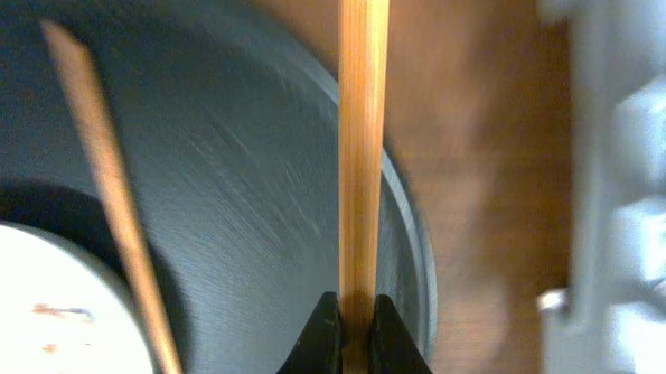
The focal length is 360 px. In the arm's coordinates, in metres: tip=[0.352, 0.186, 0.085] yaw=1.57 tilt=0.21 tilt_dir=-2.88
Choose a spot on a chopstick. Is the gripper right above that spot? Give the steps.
Chopstick: at (71, 55)
Going straight down, the gripper lands at: (354, 312)
Offset right in the picture ≈ -0.143 m
Offset up in the picture ≈ 0.074 m
Picture right, in the arm's axes = (cos(yaw), sin(yaw)) = (cos(1.57), sin(1.57)) = (0.001, 1.000)
Picture up, in the arm's axes = (-sin(yaw), cos(yaw)) = (-1.000, 0.001)
Move = offset right × picture right + offset up × picture up = -0.143 × (0.001, 1.000) + 0.074 × (-1.000, 0.001) = (-0.074, -0.143) m
New position = tip + move = (0.352, 0.186) + (-0.074, -0.143) = (0.278, 0.043) m
Distance to move = √((-0.074)² + (-0.143)²) = 0.161 m
Lined up (within 0.02 m)? 0.161 ≥ 0.02, so no
